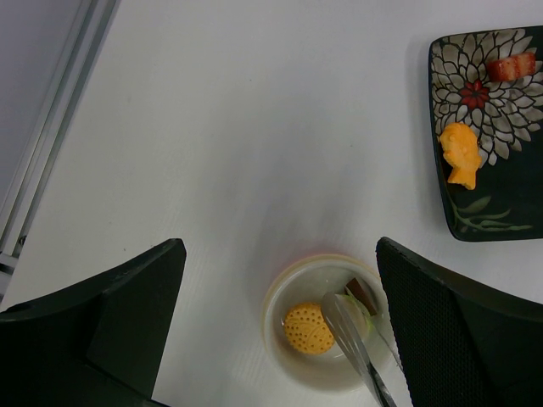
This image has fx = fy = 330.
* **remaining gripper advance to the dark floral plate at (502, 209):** 11.6 centimetres
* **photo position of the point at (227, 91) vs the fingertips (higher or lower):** higher
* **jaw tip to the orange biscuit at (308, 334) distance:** 17.0 centimetres
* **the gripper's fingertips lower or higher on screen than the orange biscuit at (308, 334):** higher
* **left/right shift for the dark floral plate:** right 21.2 centimetres
